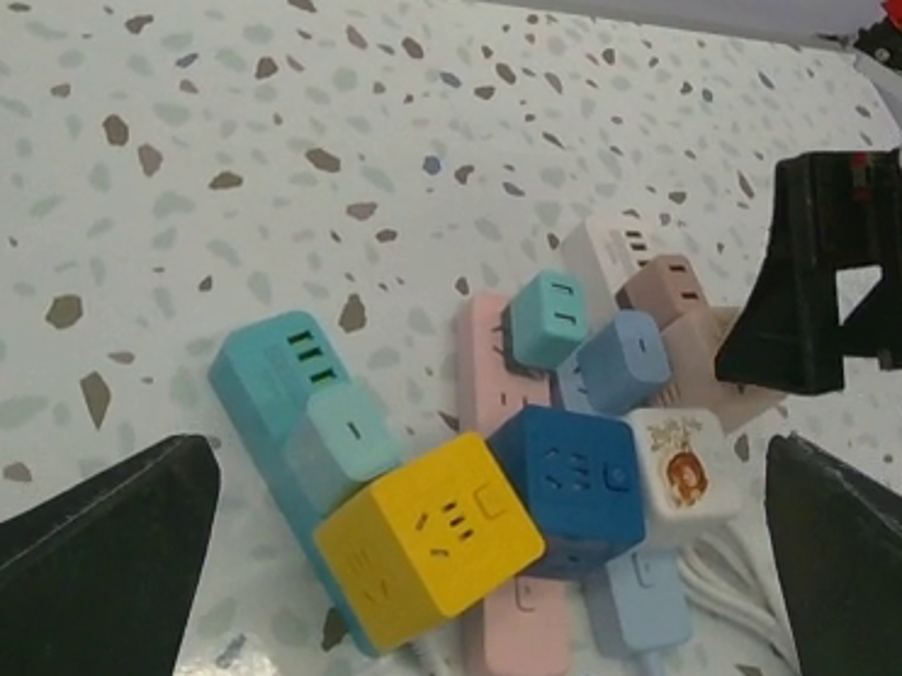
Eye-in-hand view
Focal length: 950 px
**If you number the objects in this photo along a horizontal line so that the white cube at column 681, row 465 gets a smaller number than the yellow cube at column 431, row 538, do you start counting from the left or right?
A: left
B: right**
B: right

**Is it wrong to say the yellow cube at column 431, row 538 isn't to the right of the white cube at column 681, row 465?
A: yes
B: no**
B: no

